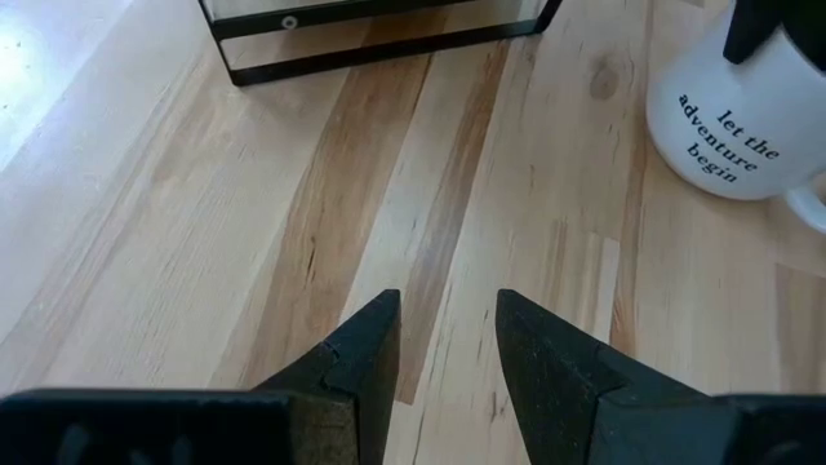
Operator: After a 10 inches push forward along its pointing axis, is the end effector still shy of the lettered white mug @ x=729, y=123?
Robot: no
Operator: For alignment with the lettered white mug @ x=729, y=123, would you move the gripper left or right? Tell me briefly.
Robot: Right, I think.
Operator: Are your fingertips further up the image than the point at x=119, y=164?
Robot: No.
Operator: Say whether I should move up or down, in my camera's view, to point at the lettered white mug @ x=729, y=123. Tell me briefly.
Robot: Up, in the camera frame.
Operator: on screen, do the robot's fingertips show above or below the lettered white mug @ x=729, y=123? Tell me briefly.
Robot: The robot's fingertips appear below the lettered white mug @ x=729, y=123 in the image.
